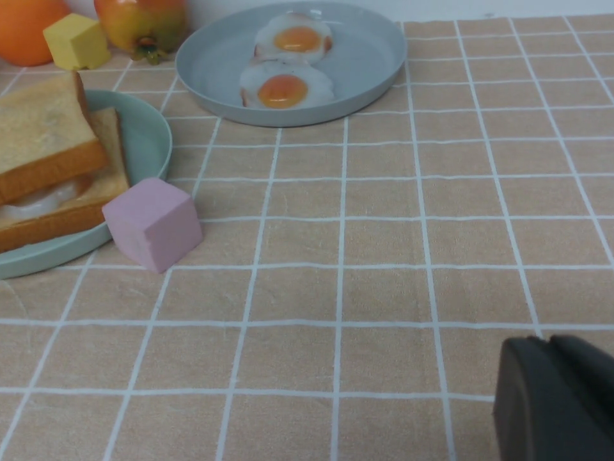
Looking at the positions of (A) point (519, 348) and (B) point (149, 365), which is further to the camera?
(B) point (149, 365)

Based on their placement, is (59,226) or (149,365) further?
(59,226)

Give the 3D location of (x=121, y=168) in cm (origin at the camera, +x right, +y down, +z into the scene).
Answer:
(-11.6, -3.9, 36.5)

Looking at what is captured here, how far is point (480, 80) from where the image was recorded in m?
0.451

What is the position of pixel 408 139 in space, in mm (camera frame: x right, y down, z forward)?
(70, -62, 401)

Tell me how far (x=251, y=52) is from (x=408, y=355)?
333mm

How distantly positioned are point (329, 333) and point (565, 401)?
0.653ft

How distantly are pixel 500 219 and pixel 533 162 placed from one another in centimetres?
6.2

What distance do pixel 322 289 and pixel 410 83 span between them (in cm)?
22.2

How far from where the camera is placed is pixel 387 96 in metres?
0.445

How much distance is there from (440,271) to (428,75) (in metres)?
0.214

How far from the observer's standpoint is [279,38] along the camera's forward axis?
20.08 inches

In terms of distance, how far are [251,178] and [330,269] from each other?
0.326ft

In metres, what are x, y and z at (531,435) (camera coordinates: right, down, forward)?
(0.033, 0.030, 0.084)

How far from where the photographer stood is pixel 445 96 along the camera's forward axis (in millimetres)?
439

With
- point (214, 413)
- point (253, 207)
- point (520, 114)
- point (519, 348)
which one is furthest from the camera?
point (520, 114)

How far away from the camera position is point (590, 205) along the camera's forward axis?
33.8cm

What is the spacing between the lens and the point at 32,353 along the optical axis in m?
0.289

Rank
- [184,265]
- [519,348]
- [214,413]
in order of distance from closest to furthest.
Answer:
[519,348]
[214,413]
[184,265]

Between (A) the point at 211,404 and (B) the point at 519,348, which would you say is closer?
(B) the point at 519,348

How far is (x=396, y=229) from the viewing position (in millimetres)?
335

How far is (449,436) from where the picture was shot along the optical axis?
24.1 cm

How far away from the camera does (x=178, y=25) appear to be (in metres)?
0.501
